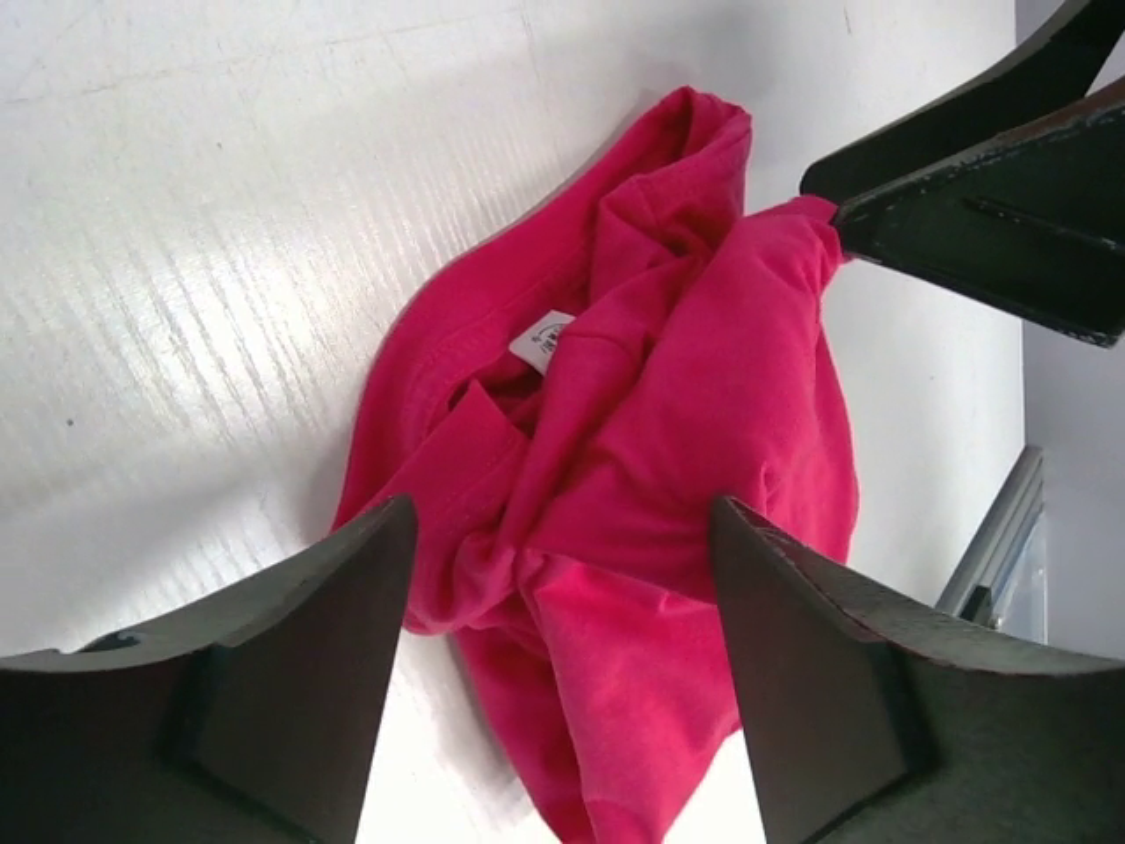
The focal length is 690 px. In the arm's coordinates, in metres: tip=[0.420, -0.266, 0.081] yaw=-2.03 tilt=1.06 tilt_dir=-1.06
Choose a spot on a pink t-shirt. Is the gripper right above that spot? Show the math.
Pink t-shirt: at (616, 458)
Where the gripper would land: (494, 508)
Error right in the image ≈ 0.020 m
Error up in the image ≈ 0.011 m
Image right, in the arm's axes = (cos(yaw), sin(yaw)) = (cos(-2.03), sin(-2.03)) = (-0.443, -0.896)
Image up, in the arm's axes = (-sin(yaw), cos(yaw)) = (0.896, -0.443)
Move = error right × image right + error up × image up = 0.020 × (-0.443, -0.896) + 0.011 × (0.896, -0.443) = (0.001, -0.023) m
Target = tip + move = (0.420, -0.266) + (0.001, -0.023) = (0.421, -0.289) m
Distance to move = √(0.001² + (-0.023)²) = 0.023 m
Lined up (within 0.02 m)? 0.023 ≥ 0.02, so no
